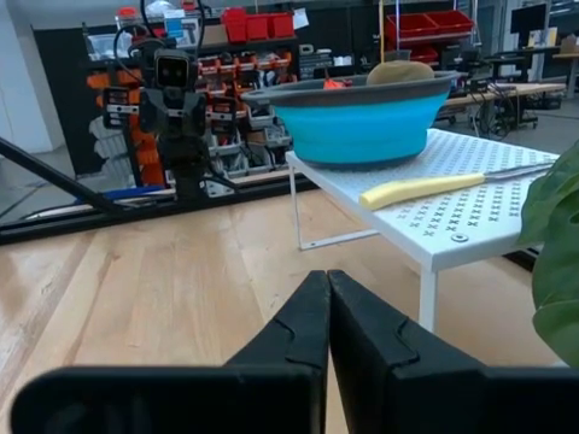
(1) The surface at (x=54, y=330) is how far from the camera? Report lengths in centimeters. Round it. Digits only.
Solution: 42
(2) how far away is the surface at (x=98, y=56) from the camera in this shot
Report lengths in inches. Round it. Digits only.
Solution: 97
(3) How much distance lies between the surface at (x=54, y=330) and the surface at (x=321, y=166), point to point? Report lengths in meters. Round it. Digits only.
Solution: 0.34
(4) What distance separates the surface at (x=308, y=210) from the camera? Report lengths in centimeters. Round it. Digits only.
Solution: 68
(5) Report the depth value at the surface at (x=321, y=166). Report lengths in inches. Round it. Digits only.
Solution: 16
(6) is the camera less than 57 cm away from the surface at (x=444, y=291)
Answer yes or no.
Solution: Yes.
